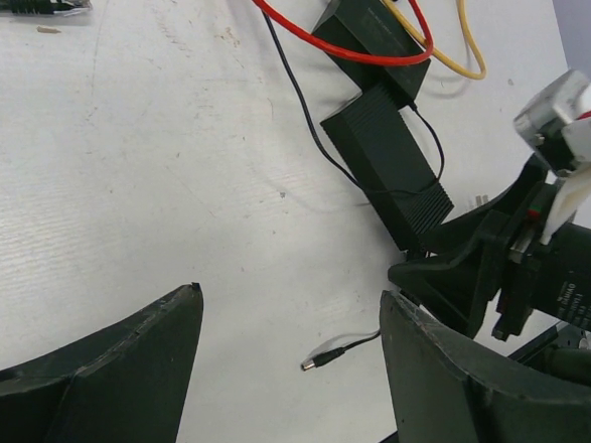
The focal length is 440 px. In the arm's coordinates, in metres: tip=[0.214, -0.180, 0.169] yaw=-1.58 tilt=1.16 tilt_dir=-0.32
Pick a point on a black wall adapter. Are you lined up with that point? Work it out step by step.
Black wall adapter: pixel (360, 27)
Going straight down, the gripper lands at: (153, 308)
Offset right in the picture ≈ 0.143 m
Offset up in the picture ≈ 0.237 m
Picture right, in the arm's axes = (cos(yaw), sin(yaw)) = (cos(-1.58), sin(-1.58)) = (-0.009, -1.000)
Picture up, in the arm's axes = (-sin(yaw), cos(yaw)) = (1.000, -0.009)
Move = offset right × picture right + offset up × picture up = 0.143 × (-0.009, -1.000) + 0.237 × (1.000, -0.009) = (0.236, -0.145) m
Goal = tip + move = (0.214, -0.180) + (0.236, -0.145) = (0.450, -0.325) m
Distance to move = √(0.236² + (-0.145)²) = 0.277 m
Lined up (within 0.02 m)? 0.277 ≥ 0.02, so no
